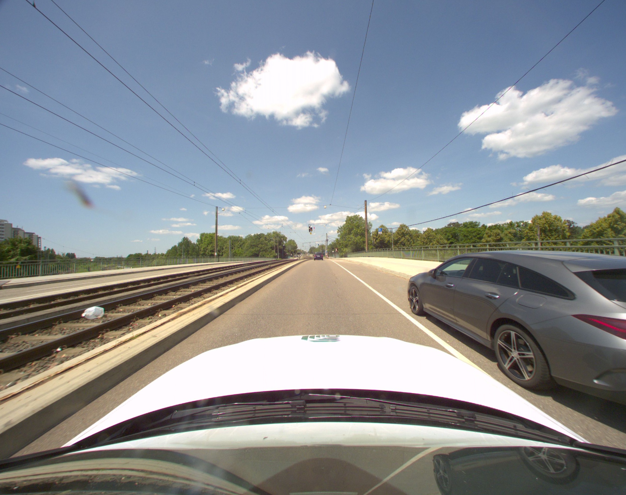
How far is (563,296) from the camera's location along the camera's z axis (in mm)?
2214

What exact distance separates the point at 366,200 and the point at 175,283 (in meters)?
41.9

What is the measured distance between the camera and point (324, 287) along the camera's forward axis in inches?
360

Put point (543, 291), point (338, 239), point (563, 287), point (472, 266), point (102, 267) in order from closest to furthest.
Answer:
1. point (563, 287)
2. point (543, 291)
3. point (472, 266)
4. point (102, 267)
5. point (338, 239)

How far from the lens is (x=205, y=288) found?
25.2ft

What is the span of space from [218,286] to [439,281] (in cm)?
743

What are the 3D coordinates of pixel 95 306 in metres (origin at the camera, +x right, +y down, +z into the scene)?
(-5.74, 1.54, 6.04)

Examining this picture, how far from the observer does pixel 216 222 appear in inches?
1897

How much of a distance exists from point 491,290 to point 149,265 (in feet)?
113

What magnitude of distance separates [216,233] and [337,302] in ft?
154

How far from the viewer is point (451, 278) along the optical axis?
3.92 meters

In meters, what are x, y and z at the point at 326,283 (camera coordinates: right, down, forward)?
(0.40, 1.61, 10.35)

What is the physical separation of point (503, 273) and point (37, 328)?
7741mm

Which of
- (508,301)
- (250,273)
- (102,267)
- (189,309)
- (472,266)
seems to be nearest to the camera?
(508,301)

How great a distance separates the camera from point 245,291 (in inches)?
298

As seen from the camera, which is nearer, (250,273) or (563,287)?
(563,287)

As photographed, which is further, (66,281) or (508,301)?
(66,281)

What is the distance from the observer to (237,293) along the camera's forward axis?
699 centimetres

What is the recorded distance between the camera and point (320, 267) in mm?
20425

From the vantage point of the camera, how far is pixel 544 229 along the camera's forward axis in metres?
54.4

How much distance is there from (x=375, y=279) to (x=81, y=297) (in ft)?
34.9

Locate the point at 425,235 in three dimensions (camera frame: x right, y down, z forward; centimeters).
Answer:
(3520, -330, 7611)
